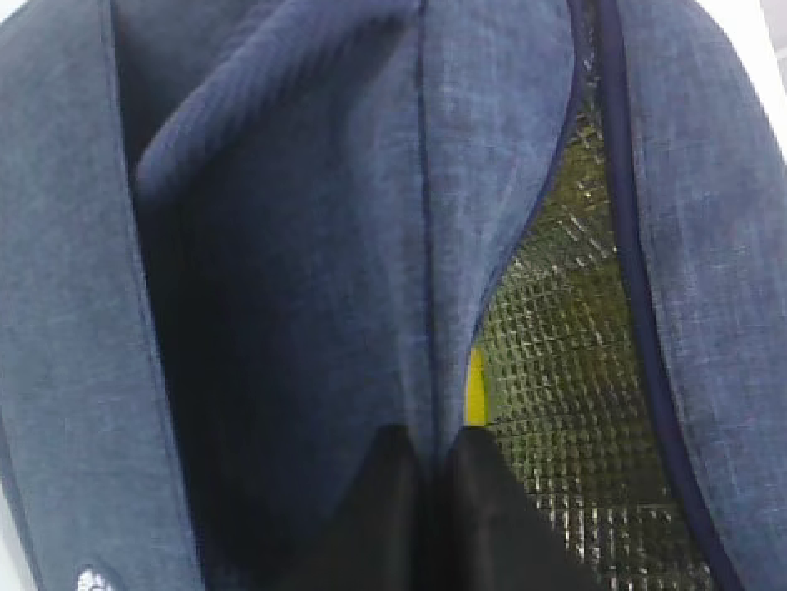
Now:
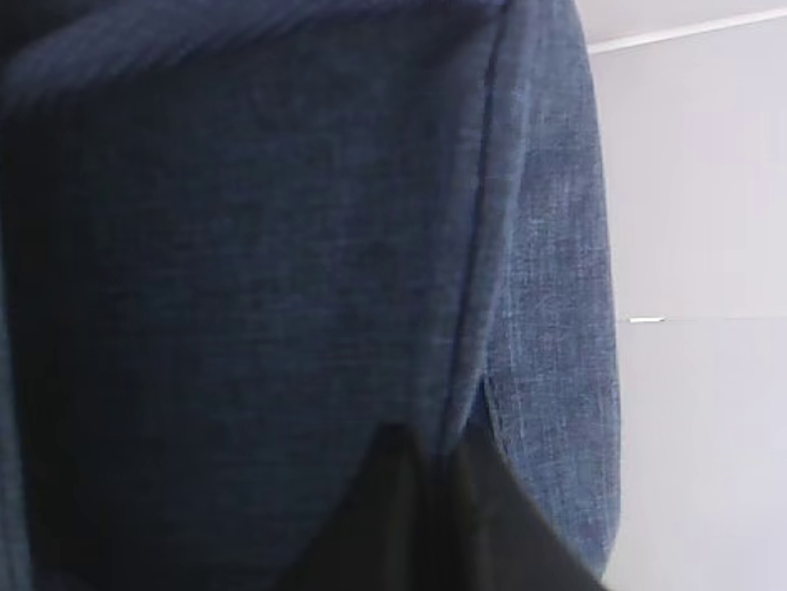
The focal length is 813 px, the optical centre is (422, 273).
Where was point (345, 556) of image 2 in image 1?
on the gripper
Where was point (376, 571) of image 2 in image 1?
on the gripper
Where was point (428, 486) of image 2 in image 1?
on the gripper
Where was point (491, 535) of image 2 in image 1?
on the gripper
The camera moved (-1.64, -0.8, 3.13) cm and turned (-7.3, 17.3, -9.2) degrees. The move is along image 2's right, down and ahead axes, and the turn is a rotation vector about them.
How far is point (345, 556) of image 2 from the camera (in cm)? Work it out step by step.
In image 1: it moves with the camera, so can't triangulate
Estimated depth ≈ 8.2 cm
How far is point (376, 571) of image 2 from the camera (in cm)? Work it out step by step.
In image 1: it moves with the camera, so can't triangulate
Estimated depth ≈ 8.0 cm
